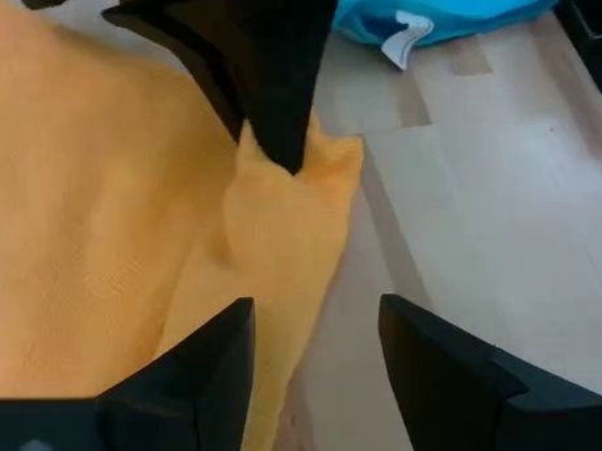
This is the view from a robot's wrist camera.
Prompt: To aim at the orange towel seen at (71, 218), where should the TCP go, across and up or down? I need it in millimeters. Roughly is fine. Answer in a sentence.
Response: I'd say 89 millimetres left and 7 millimetres up.

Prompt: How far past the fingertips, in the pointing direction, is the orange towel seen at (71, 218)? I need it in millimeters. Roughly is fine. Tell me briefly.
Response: Close to 60 millimetres.

